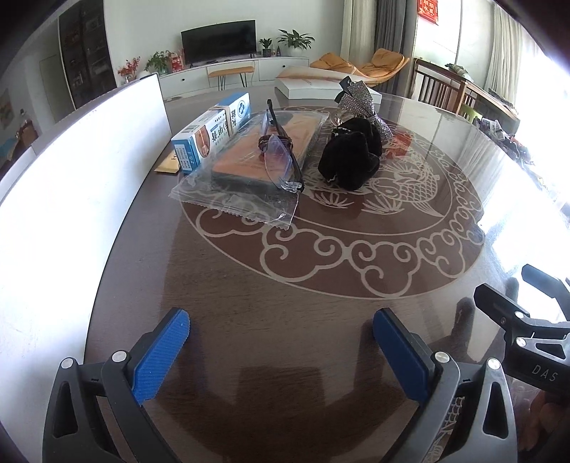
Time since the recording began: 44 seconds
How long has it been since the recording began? 44 seconds
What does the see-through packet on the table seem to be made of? It seems to be made of clear plastic.
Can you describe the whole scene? A shiny dark table with a pale swirling pattern holds a group of small items, including a box, a clear packet, a pair of glasses and something black and soft-looking. Black gripper fingers with blue pads are in the foreground. Behind the table are a television on a white cabinet, potted plants, curtains and a tan chair.
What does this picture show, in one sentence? A gripper with blue-padded fingers reaches over a dark, patterned table holding a small box, a clear plastic packet, glasses and a few other items in a living room.
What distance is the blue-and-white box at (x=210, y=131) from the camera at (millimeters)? 192 mm
